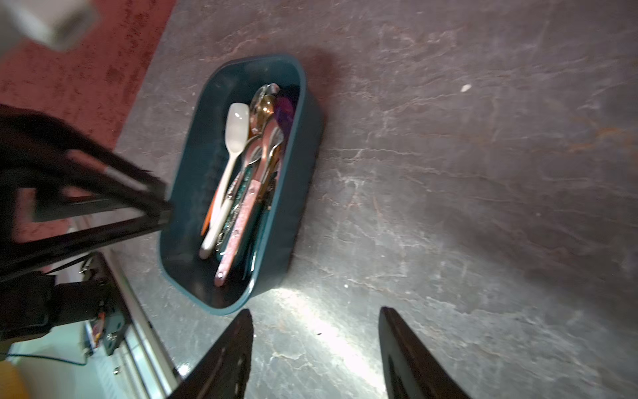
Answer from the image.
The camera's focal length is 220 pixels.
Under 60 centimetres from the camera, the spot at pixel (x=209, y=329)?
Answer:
yes
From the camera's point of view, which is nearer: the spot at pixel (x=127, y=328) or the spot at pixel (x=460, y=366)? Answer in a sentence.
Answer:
It's the spot at pixel (x=460, y=366).
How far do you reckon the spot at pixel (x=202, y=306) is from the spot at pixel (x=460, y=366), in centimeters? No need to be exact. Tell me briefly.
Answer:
About 22 centimetres.
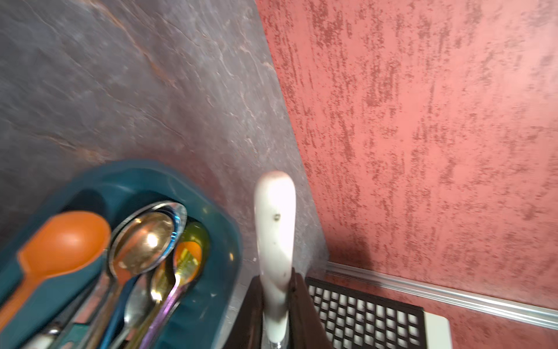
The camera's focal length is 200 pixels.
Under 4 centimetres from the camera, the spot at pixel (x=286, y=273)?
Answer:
no
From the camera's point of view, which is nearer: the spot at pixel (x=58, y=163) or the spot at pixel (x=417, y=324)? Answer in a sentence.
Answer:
It's the spot at pixel (x=58, y=163).
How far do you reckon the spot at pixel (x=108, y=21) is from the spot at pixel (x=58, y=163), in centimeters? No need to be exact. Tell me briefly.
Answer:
About 12 centimetres.
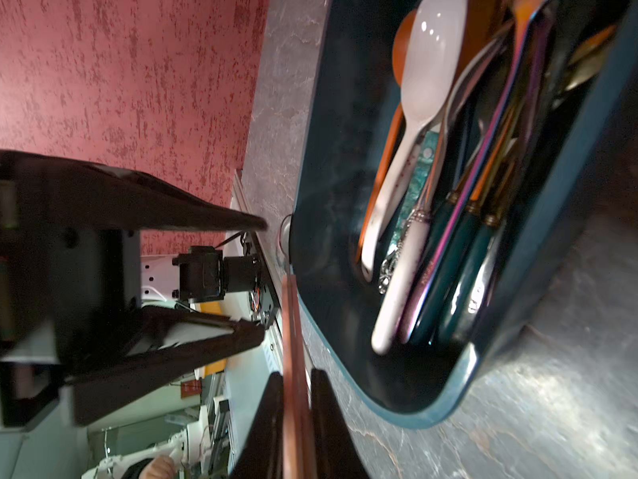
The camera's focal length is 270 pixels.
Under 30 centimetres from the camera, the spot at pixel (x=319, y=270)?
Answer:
yes
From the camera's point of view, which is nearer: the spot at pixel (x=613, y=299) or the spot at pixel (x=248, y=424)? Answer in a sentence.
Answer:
It's the spot at pixel (x=613, y=299).
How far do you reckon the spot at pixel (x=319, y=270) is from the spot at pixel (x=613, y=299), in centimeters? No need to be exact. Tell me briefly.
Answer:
About 17 centimetres.
